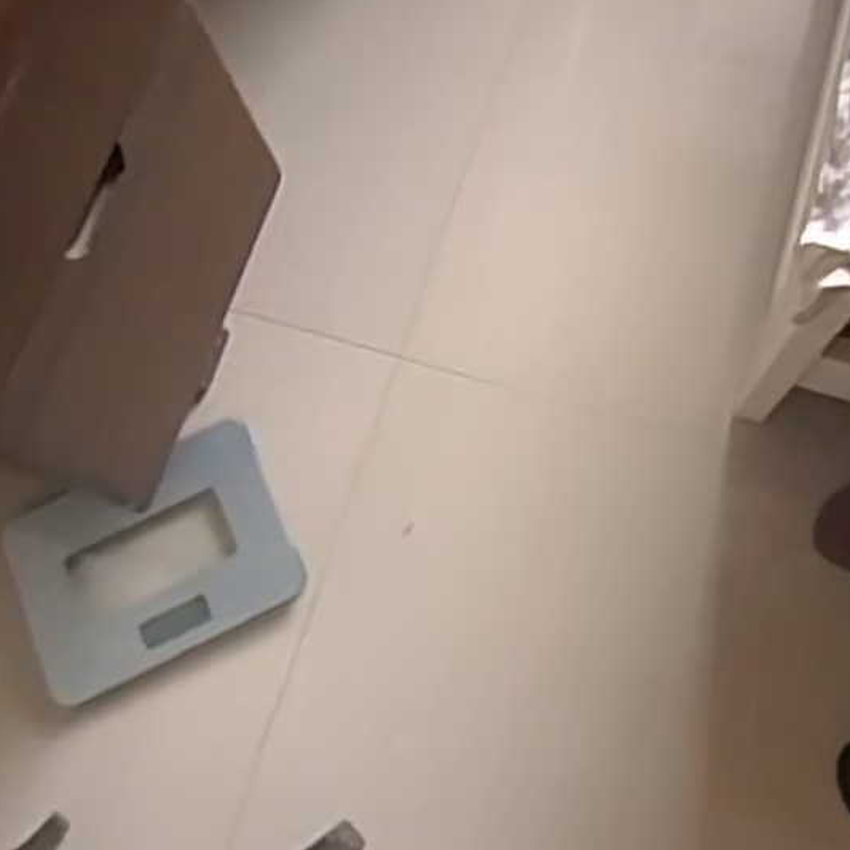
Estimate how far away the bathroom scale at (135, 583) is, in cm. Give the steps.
Edge pixels: (23, 626), (277, 505)
Physical size ~ 29.2 cm
Apparent size = sqrt((277 - 23)**2 + (626 - 505)**2) = 281 px
Focal length ~ 1150 px
Depth = focal length * physical size / apparent size = 1150 * 29.2 / 281 = 119.5 cm
